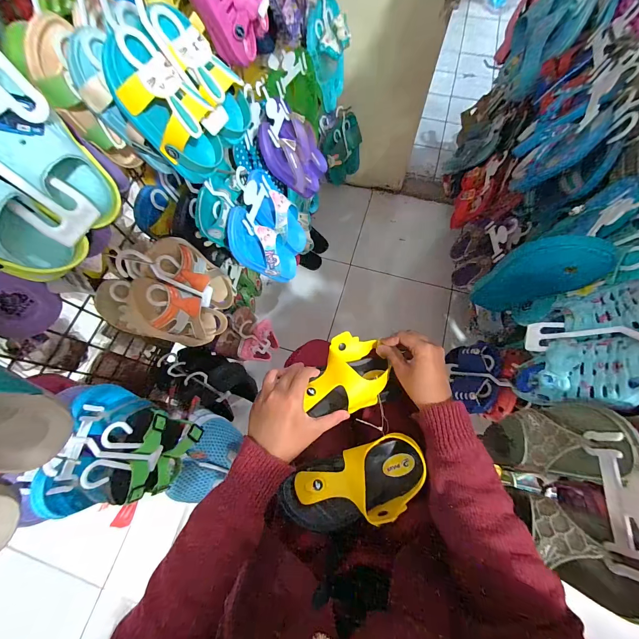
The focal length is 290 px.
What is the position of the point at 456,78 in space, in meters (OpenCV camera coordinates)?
(0.708, -1.248, 1.521)

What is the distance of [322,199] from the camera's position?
1104mm

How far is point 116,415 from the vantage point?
45.3cm

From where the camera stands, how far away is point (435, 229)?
118.8 centimetres

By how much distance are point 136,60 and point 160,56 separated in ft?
0.087

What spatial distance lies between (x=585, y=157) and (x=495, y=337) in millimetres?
383

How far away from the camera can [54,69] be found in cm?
28.4

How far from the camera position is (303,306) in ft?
3.726

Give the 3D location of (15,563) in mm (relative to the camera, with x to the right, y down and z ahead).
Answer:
(-950, 762, 917)

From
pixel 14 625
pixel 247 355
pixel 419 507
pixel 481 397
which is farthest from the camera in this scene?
pixel 14 625

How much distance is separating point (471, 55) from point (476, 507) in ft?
6.900

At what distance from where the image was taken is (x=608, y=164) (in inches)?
17.08

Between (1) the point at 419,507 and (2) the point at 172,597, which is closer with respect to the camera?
(2) the point at 172,597

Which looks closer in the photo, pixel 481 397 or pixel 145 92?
pixel 145 92

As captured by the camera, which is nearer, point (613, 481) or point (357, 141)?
point (613, 481)

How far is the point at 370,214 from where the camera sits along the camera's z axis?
123.4cm

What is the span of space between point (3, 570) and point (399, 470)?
4.285 ft

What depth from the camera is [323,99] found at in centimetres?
78.8

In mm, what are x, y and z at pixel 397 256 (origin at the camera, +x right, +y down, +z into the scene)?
(315, -253, 1182)

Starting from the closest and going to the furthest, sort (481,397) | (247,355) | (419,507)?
(419,507) < (481,397) < (247,355)

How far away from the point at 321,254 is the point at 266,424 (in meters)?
0.926

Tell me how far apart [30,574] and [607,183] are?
1.803 metres

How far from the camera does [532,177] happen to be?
0.491 m
